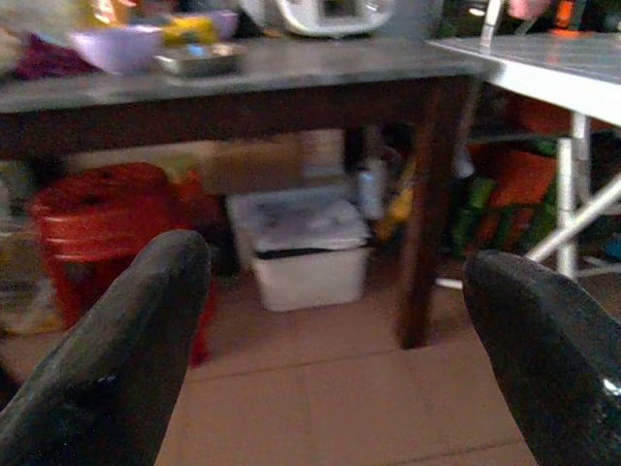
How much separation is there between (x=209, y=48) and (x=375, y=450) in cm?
87.5

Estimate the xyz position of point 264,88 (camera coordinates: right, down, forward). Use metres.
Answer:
(-0.077, -0.220, 0.599)

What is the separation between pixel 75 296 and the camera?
3.029 feet

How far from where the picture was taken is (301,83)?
23.73 inches

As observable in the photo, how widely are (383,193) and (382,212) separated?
56mm

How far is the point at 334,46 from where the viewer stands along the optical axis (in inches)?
33.70

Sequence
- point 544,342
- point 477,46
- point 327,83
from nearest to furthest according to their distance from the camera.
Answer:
point 544,342
point 327,83
point 477,46

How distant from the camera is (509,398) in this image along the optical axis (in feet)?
0.269

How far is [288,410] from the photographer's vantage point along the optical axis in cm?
92.5

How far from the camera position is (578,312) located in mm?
69

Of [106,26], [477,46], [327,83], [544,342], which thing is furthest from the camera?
[106,26]

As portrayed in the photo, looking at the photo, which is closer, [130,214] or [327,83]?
[327,83]

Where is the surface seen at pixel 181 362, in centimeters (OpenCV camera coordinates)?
(-2.8, 2.7, 8.3)

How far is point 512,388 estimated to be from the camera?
0.081 meters

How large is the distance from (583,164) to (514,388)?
0.945m

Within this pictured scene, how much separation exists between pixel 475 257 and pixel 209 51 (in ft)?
2.355

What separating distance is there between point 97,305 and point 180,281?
0.016 m

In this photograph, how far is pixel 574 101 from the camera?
20.81 inches

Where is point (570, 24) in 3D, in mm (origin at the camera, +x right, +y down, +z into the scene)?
(571, -467, 879)

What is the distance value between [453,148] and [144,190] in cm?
66.0

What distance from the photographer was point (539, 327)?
72 millimetres

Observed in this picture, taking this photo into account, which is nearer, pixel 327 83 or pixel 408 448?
pixel 327 83
